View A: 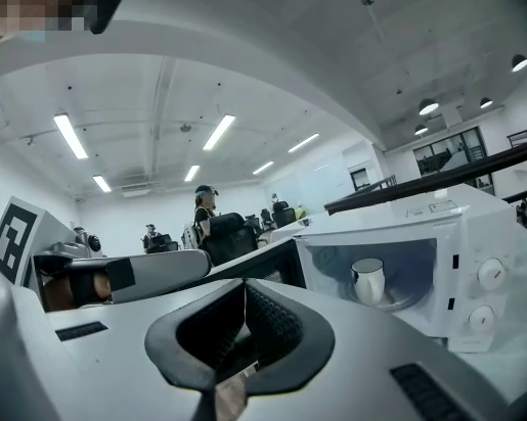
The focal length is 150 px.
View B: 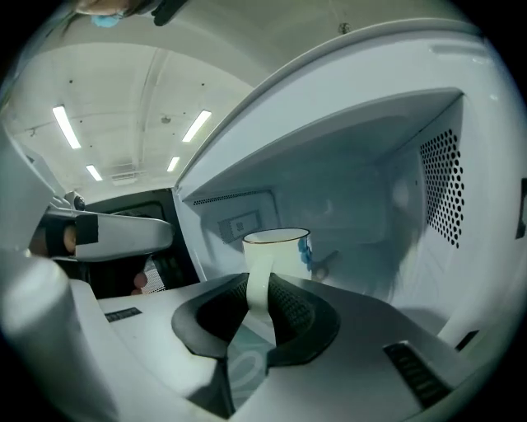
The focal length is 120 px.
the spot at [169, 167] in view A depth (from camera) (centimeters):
450
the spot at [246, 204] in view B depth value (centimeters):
31
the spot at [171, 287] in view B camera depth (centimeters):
17
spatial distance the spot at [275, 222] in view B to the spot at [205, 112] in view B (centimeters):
266
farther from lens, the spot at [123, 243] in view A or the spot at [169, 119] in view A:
spot at [123, 243] in view A
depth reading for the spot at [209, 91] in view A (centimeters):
240
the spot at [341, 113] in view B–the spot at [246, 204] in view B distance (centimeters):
29
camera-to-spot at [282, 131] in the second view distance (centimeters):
5
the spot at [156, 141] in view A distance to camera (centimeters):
295
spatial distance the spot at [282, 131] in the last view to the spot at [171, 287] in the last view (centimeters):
28
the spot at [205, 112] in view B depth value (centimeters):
188
